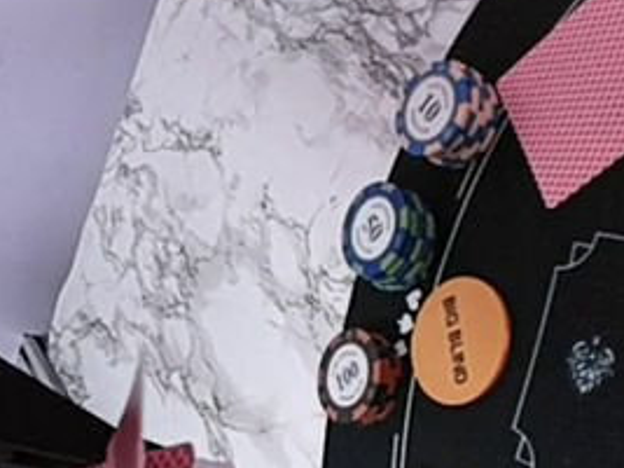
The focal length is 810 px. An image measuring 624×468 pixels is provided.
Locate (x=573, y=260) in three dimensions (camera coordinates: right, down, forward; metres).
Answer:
(0.093, 0.008, 0.277)

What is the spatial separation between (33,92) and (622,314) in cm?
54.3

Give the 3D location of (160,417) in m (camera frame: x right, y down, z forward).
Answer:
(-0.094, 0.115, 0.491)

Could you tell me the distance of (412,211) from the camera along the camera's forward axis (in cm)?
32.5

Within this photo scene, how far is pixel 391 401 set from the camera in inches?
12.95

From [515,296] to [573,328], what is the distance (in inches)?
1.16

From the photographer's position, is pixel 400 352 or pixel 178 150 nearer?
pixel 400 352

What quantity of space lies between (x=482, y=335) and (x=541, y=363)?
0.027m

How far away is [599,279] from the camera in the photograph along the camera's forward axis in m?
0.267

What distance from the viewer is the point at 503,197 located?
0.310m

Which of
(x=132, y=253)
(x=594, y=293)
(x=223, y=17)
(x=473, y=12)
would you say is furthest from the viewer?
(x=132, y=253)

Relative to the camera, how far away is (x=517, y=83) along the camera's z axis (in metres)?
0.315

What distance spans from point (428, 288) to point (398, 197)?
3.9 cm

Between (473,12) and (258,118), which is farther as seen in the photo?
(258,118)

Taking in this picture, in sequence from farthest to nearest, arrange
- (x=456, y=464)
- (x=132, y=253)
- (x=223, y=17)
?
(x=132, y=253) → (x=223, y=17) → (x=456, y=464)

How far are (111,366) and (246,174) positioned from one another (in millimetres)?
191

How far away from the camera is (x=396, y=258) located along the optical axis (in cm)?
32.3

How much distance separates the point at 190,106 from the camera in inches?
21.50

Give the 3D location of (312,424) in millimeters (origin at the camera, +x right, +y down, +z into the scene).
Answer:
(1, 88, 372)

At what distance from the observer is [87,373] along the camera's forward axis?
59.6cm

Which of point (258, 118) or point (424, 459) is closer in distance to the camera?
point (424, 459)

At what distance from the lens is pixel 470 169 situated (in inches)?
12.87

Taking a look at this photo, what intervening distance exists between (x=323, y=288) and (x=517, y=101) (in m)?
0.134
